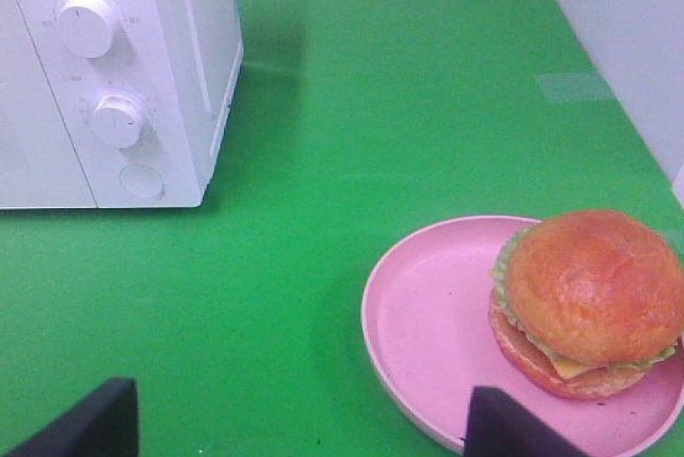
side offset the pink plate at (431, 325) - 9.5 centimeters right
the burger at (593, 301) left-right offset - 16.0 centimeters right
